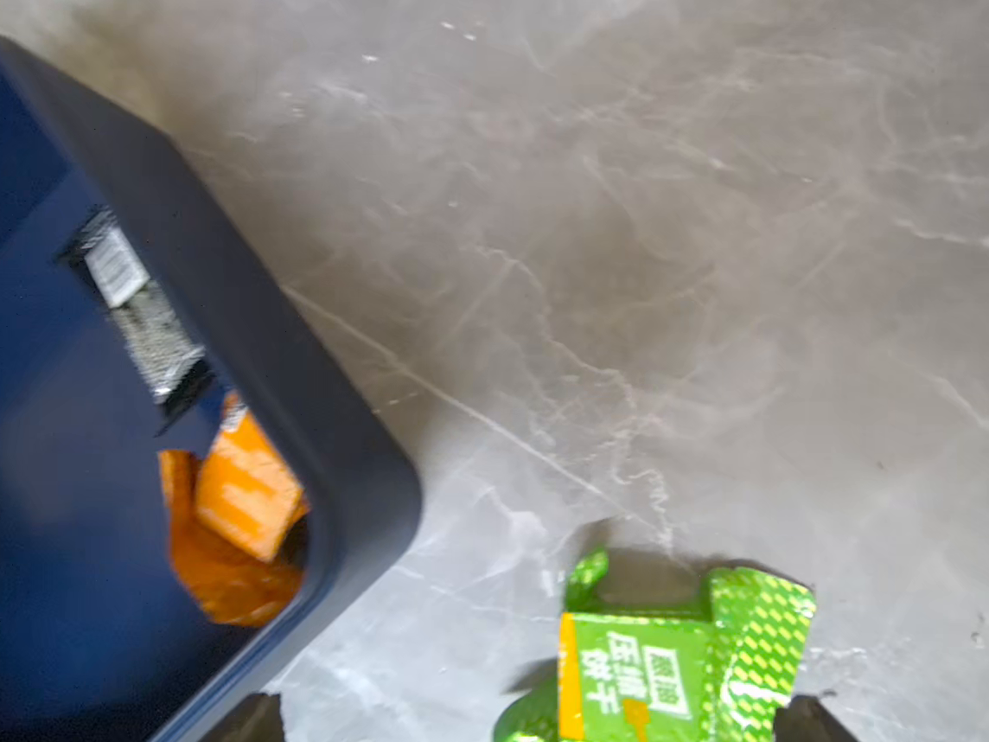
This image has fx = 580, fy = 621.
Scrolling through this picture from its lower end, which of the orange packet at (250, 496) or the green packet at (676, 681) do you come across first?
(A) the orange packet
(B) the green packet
B
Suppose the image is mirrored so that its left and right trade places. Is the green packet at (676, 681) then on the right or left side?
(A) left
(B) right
A
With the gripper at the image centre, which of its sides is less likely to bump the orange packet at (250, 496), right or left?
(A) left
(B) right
B
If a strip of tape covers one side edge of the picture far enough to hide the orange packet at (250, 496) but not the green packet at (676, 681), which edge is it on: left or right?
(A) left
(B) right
A
